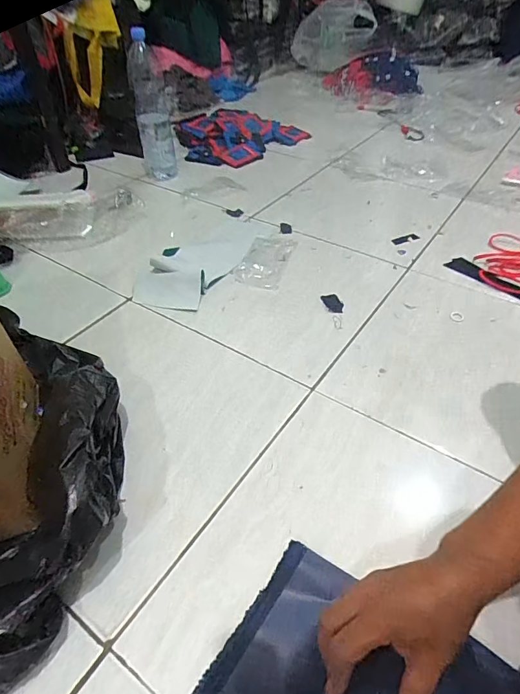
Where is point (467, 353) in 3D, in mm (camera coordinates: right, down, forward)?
(342, 11, 694)

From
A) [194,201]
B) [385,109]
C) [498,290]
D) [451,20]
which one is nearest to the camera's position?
[498,290]

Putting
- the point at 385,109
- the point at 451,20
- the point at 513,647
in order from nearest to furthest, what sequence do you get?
the point at 513,647
the point at 385,109
the point at 451,20

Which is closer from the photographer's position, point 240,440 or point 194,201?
point 240,440

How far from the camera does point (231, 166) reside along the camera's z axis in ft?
4.027

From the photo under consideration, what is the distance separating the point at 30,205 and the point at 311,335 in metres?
0.677

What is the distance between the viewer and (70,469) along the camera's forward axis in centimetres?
39.0

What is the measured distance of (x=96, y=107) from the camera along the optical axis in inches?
51.09

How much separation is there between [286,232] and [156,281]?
332mm

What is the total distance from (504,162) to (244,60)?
109.5 centimetres

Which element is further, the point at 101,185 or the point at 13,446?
the point at 101,185

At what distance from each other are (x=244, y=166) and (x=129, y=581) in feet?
3.656

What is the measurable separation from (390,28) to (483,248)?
4.626ft

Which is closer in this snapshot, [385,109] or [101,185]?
[101,185]

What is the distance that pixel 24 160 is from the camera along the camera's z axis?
1.170 metres

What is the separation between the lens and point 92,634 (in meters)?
0.408

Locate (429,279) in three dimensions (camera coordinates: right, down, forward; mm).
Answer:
(336, -132, 834)

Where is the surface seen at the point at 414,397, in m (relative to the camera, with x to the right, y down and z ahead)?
(0.231, 0.077, 0.627)

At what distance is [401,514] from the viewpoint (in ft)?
1.617

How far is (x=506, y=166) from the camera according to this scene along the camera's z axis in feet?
4.028

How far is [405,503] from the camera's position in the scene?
1.652ft

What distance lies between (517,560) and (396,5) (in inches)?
88.98

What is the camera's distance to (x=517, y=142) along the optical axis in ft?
4.544
